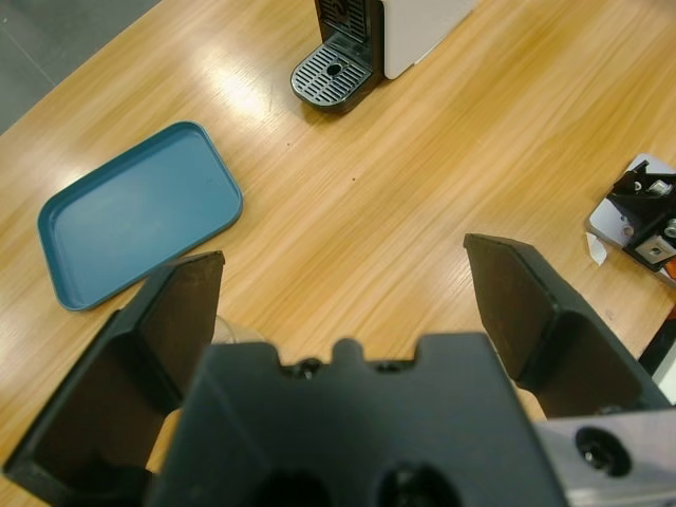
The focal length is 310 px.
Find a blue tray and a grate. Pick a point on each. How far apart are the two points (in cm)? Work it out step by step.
Blue tray: pixel (167, 194), depth ≈ 38.8 cm
Grate: pixel (327, 76), depth ≈ 37.4 cm
Difference in the image plane ≈ 24.3 cm
Depth difference = 38.8 − 37.4 = 1.4 cm
Total distance = √(difference in the image plane² + depth difference²) = √(24.3² + 1.4²) = 24.3 cm
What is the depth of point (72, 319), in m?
0.353
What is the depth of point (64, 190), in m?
0.397
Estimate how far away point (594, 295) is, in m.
0.298
